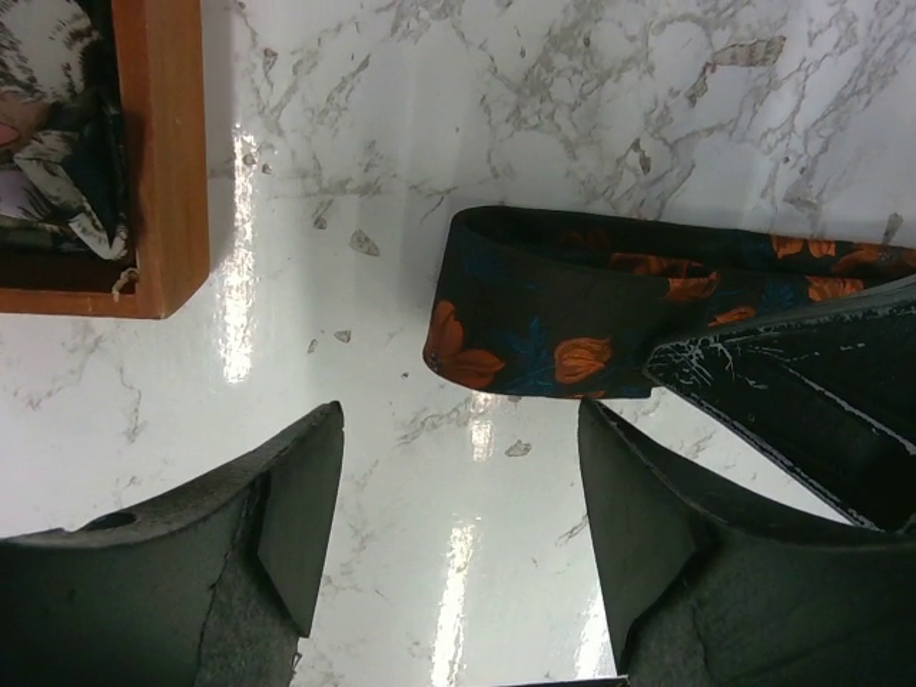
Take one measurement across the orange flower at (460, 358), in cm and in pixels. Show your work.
Physical size ≈ 2.6 cm
Edge pixels: (430, 324), (484, 385)
Apparent size = sqrt((484 - 430)^2 + (385 - 324)^2) = 81 px
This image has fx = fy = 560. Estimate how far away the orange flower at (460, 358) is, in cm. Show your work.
Depth = focal length * physical size / apparent size = 560 * 2.6 / 81 = 18.0 cm
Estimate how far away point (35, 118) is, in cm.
10.5
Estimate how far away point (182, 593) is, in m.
0.064
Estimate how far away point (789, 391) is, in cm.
15.7
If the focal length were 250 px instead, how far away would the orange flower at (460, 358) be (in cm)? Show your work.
Depth = focal length * physical size / apparent size = 250 * 2.6 / 81 = 8.0 cm
